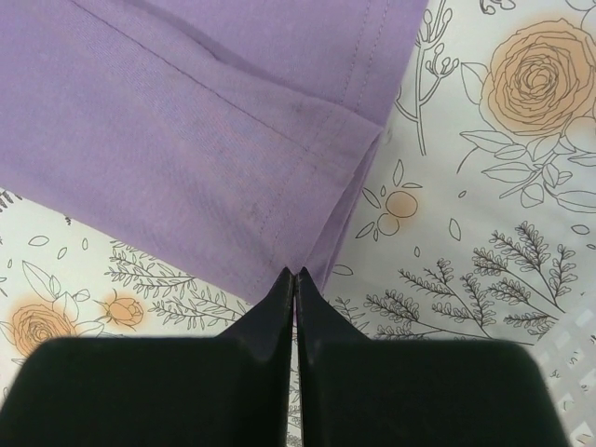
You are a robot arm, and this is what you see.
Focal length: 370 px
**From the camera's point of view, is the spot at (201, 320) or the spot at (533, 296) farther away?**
spot at (201, 320)

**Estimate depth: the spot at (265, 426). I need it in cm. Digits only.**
5.7

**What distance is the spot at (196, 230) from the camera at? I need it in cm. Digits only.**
16.5

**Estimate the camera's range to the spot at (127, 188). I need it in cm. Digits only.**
16.5

